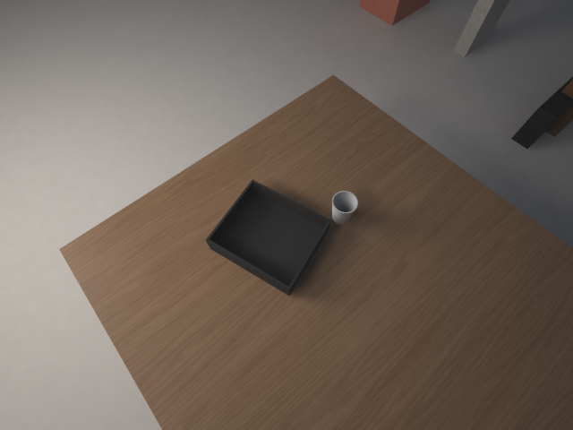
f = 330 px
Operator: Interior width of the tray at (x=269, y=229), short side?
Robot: 8.0in.
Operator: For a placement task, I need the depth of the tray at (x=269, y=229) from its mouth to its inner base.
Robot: 2.1in.
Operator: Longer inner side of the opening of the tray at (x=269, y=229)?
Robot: 9.4in.
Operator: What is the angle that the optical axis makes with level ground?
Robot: 62 degrees.
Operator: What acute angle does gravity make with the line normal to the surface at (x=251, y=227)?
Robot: 0 degrees.
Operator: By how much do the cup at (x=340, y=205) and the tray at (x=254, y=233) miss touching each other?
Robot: 0.9in.
